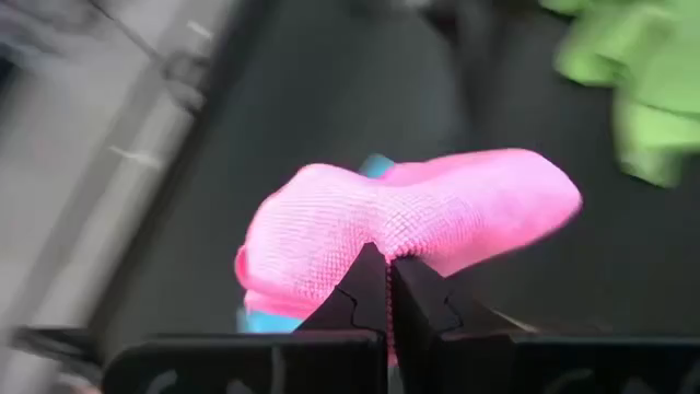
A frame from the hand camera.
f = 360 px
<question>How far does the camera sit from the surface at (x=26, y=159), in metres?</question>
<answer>It's roughly 1.79 metres from the lens.</answer>
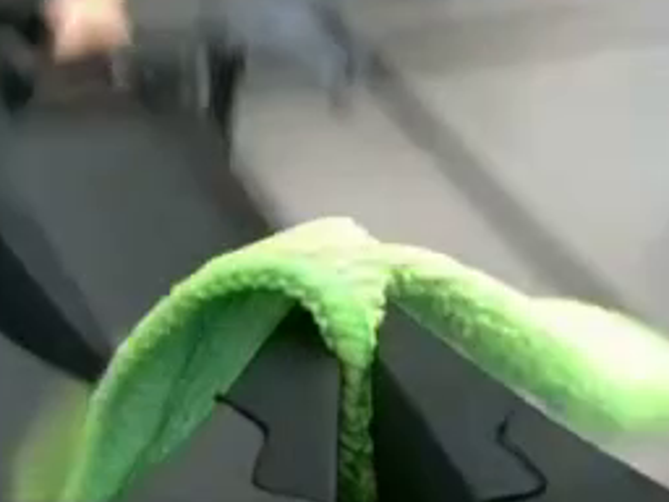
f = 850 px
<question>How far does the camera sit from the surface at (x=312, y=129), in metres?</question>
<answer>It's roughly 2.13 metres from the lens.</answer>
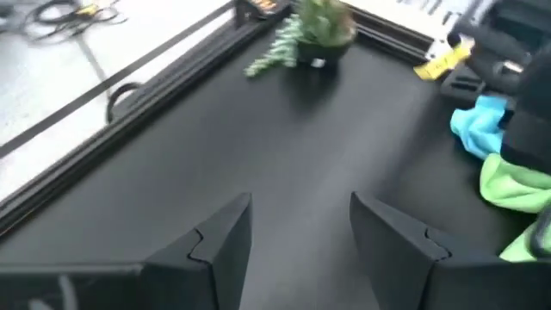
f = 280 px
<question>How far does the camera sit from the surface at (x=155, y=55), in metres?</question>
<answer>It's roughly 1.77 metres from the lens.</answer>
